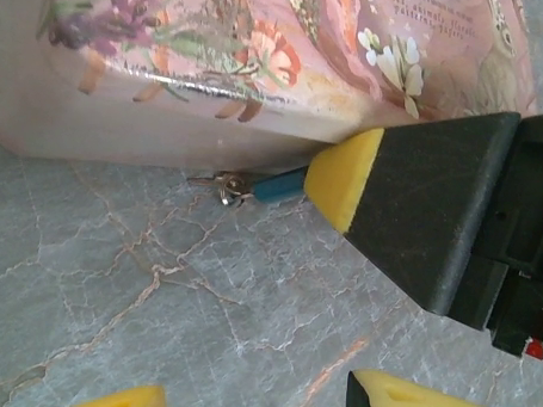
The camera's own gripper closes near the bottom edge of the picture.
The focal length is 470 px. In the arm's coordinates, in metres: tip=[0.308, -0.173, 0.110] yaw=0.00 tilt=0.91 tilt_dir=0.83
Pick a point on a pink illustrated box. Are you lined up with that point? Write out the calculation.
Pink illustrated box: pixel (238, 53)
Where the gripper would land, going straight down: (80, 355)
Gap right in the picture ≈ 0.005 m
Gap up in the picture ≈ 0.081 m
Picture right, in the arm's axes = (cos(yaw), sin(yaw)) = (cos(0.00), sin(0.00)) = (1.000, 0.000)
Picture up, in the arm's axes = (-sin(yaw), cos(yaw)) = (0.000, 1.000)
Move = gap right * picture right + gap up * picture up = 0.005 * (1.000, 0.000) + 0.081 * (0.000, 1.000) = (0.005, 0.081) m
Target = tip + move = (0.308, -0.173) + (0.005, 0.081) = (0.313, -0.092) m
Distance to move = sqrt(0.005^2 + 0.081^2) = 0.081 m
Lined up (within 0.02 m)? 0.081 >= 0.02, so no
